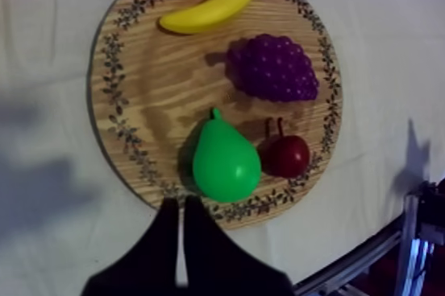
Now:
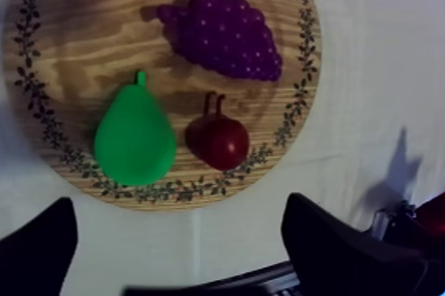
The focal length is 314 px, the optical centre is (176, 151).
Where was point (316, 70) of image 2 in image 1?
[339, 85]
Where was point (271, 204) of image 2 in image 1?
[327, 204]
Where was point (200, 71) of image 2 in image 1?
[257, 102]
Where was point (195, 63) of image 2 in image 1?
[253, 96]
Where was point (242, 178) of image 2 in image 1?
[303, 184]
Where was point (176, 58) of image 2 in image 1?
[238, 94]
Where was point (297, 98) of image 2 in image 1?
[331, 110]
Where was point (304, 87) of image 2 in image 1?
[333, 101]
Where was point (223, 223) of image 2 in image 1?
[294, 228]
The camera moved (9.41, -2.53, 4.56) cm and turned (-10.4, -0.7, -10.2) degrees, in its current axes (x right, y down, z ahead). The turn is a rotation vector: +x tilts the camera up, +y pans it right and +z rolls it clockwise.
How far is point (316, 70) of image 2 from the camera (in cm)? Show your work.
Match in image 1: (339, 85)
Lens distortion: too large to triangulate
Depth by eye ~ 32.8 cm
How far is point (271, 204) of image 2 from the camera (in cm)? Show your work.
Match in image 1: (327, 204)
Lens distortion: too large to triangulate
Depth by eye ~ 37.0 cm
